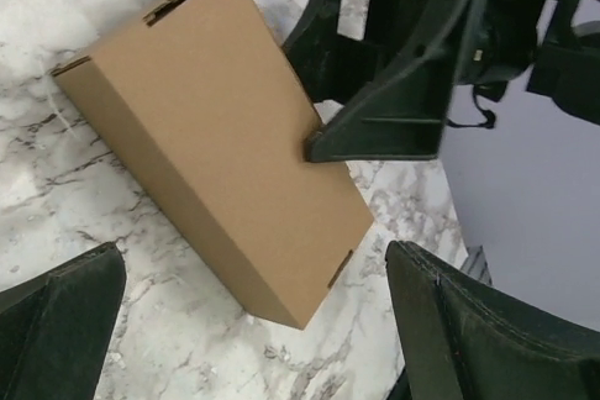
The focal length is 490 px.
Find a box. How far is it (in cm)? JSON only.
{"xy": [190, 90], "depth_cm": 22.4}
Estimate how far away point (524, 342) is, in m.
0.073
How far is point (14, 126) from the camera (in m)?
0.213
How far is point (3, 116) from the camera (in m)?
0.210
